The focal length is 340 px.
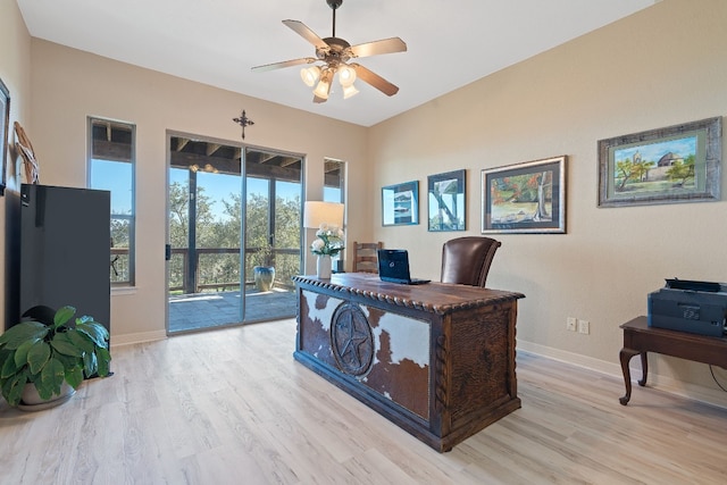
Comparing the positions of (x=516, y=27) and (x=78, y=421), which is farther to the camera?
(x=516, y=27)

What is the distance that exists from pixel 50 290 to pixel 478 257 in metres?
3.46

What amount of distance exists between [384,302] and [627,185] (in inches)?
87.3

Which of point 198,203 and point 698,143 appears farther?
point 198,203

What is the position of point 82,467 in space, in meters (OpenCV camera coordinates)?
(-1.34, 1.07, 1.59)

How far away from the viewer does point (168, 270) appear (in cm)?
379

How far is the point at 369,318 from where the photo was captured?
7.23 feet

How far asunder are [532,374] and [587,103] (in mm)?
2353

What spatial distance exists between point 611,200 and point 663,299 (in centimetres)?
93

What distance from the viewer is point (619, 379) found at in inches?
104

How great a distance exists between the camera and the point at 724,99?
225 cm

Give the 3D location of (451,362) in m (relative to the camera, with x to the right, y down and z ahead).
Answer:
(0.47, 0.64, 1.78)

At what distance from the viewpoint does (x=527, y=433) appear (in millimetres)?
1901

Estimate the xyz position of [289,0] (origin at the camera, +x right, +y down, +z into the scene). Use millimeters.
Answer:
(-558, -1814, 2516)

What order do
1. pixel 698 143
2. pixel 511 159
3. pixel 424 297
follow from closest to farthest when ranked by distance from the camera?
pixel 424 297
pixel 698 143
pixel 511 159

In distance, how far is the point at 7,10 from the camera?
2.34 meters

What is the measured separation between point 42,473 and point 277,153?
12.5 ft

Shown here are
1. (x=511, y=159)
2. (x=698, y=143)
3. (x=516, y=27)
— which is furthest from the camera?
(x=511, y=159)

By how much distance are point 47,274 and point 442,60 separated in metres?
3.86

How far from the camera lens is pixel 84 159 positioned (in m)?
3.28

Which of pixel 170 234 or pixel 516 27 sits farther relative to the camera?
pixel 170 234

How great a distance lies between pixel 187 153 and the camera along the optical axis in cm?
394

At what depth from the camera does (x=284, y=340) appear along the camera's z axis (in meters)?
3.63
